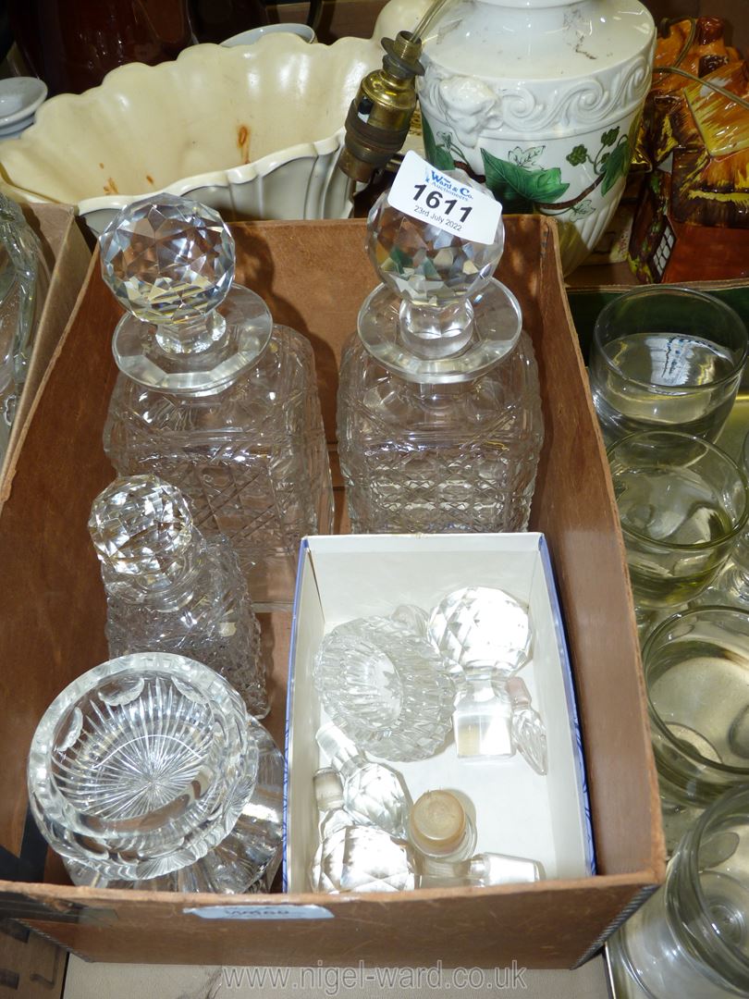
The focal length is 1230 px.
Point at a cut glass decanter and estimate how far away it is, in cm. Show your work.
Position in the image: (214, 389)
Edges: (141, 201), (288, 606)
Apparent span = √((288 − 141)² + (606 − 201)²) = 431 px
True span ≈ 19.7 cm
Depth = focal length × true span / apparent span = 1230 × 19.7 / 431 = 56.2 cm
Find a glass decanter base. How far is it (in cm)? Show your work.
Position in the image: (438, 446)
Edges: (338, 450), (540, 444)
Apparent span = √((540 − 338)² + (450 − 444)²) = 202 px
True span ≈ 9.3 cm
Depth = focal length × true span / apparent span = 1230 × 9.3 / 202 = 56.6 cm
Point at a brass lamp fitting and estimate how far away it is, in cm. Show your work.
Position in the image: (383, 109)
Edges: (354, 178), (411, 33)
Apparent span = √((411 − 354)² + (178 − 33)²) = 156 px
True span ≈ 7.4 cm
Depth = focal length × true span / apparent span = 1230 × 7.4 / 156 = 58.3 cm
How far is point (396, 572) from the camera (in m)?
0.587
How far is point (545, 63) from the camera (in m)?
0.565
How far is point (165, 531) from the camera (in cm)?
50.7
